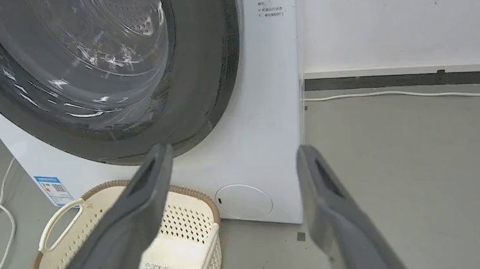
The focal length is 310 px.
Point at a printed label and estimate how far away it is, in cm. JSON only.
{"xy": [50, 184], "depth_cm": 71.8}
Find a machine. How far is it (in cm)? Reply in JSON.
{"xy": [103, 16], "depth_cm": 45.9}
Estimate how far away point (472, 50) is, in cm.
84.4
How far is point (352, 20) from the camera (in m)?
0.87
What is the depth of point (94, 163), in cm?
63.4
